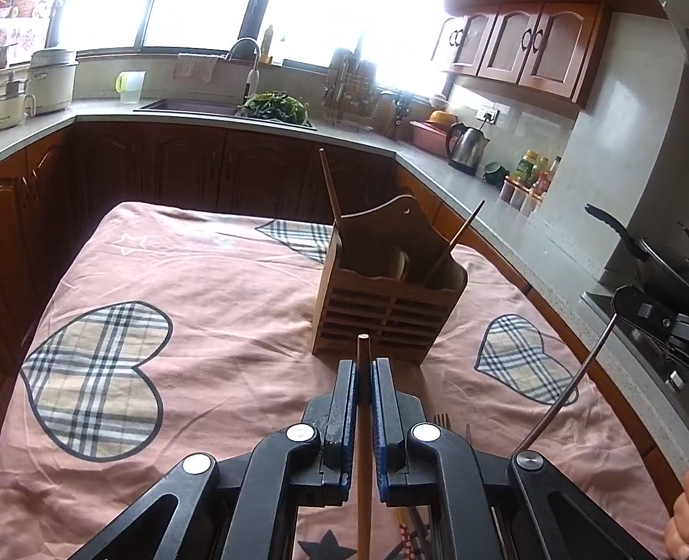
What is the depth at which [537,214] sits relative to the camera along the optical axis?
3.303 feet

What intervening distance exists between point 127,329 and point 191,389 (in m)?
0.11

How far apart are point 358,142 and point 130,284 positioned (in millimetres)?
1169

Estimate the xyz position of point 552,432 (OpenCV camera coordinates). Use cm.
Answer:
(27.3, 20.2, 34.8)

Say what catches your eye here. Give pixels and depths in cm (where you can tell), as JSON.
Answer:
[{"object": "fork", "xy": [442, 421]}, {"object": "brown wooden chopstick", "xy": [363, 470]}, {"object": "slatted wooden utensil holder", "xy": [390, 301], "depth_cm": 35.0}, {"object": "red dotted chopstick", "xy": [410, 552], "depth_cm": 20.5}, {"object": "wok", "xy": [671, 274]}]

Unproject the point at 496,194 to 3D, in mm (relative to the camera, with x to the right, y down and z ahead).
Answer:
(628, -359, 1270)

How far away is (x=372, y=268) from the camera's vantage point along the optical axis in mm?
385

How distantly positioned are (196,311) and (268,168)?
105.5cm

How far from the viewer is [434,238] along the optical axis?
381mm

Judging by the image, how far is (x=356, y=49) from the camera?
1.67 m

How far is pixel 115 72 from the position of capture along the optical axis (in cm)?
125.8

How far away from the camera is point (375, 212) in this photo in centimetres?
36.2

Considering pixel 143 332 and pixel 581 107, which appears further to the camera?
pixel 581 107

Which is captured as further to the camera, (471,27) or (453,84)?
(453,84)

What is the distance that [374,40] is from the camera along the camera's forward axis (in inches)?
65.73

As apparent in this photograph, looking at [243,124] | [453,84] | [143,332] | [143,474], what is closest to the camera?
[143,474]

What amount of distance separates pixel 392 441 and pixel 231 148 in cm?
134.8

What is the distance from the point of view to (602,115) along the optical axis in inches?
28.26
